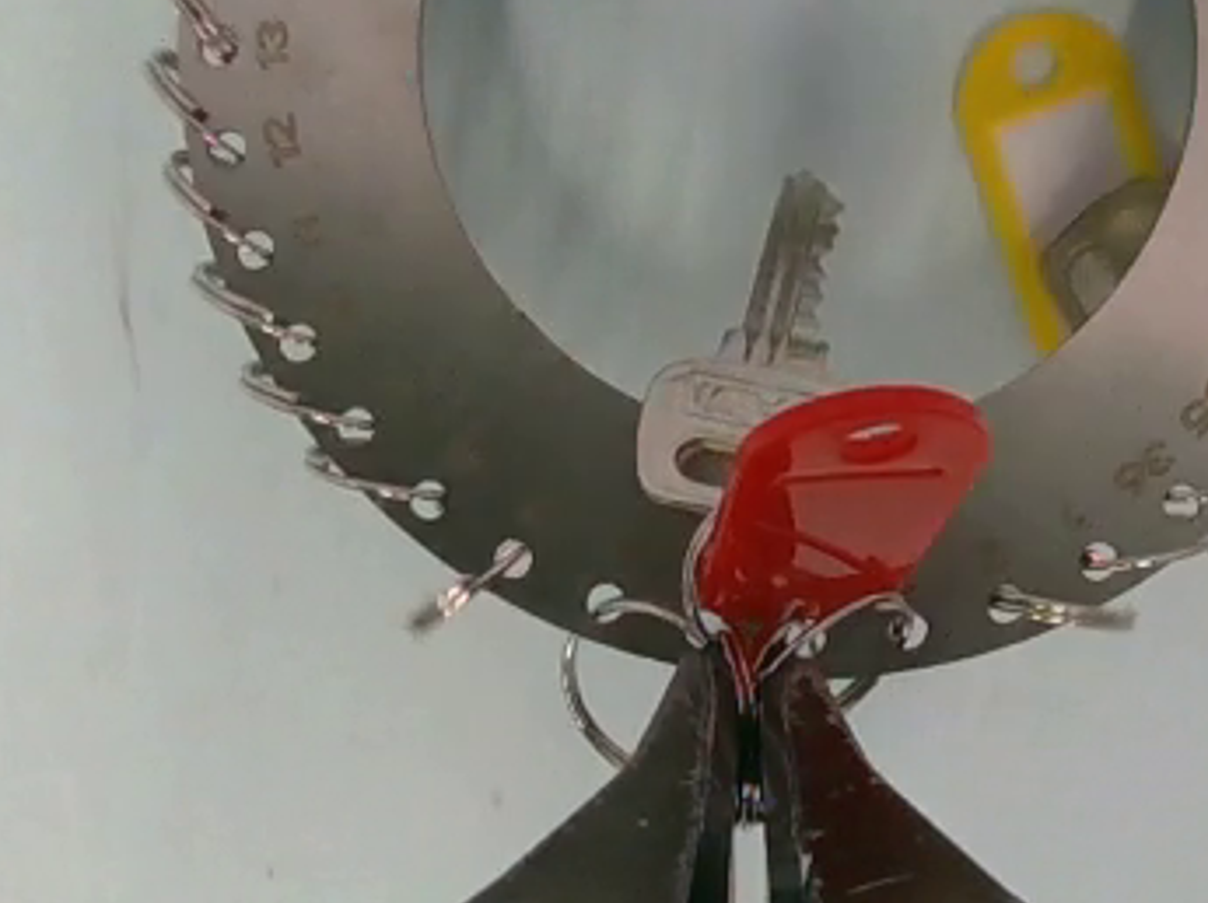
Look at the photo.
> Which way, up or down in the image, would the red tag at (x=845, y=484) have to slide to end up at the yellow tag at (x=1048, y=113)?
up
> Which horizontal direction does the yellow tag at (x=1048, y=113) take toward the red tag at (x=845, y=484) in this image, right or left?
left
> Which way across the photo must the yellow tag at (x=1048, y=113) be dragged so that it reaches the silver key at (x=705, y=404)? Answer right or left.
left
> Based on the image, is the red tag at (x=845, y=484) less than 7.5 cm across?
Yes.
